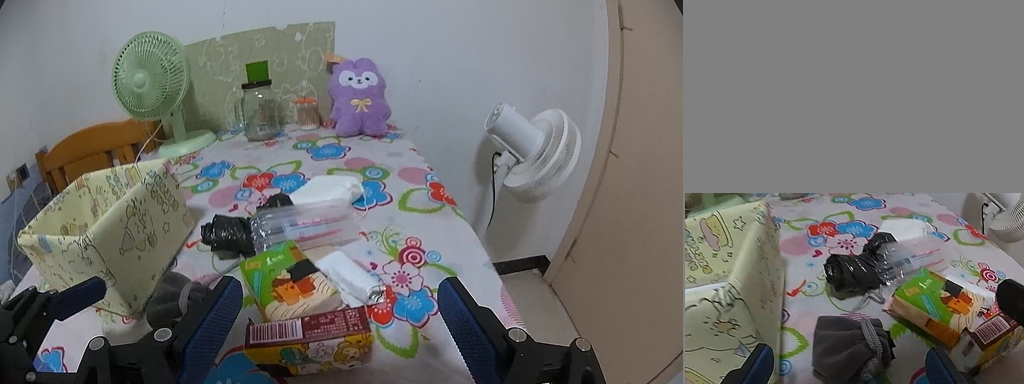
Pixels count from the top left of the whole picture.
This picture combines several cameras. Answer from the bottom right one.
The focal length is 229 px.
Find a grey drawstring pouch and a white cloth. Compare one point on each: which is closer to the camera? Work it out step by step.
Grey drawstring pouch: pixel (850, 353), depth ≈ 14.7 cm
White cloth: pixel (905, 230), depth ≈ 30.7 cm
Compare the depths: 14.7 < 30.7
Closer to the camera: grey drawstring pouch
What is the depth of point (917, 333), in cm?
20.0
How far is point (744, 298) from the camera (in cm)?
11.1
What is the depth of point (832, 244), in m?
0.33
